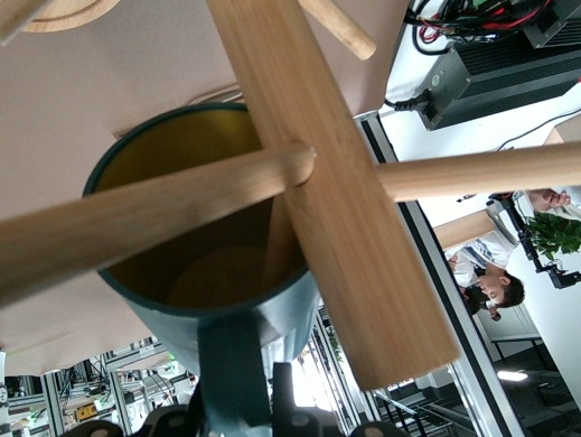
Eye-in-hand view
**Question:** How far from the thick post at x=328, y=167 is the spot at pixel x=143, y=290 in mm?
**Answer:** 93

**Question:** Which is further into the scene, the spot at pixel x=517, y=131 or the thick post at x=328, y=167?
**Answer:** spot at pixel x=517, y=131

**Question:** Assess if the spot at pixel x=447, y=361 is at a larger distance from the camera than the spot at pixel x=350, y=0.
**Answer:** no

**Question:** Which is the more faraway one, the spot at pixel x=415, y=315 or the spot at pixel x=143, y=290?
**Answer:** spot at pixel x=143, y=290

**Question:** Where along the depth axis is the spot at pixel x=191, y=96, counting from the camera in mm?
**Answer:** 447

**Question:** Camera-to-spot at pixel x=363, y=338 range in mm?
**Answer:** 91

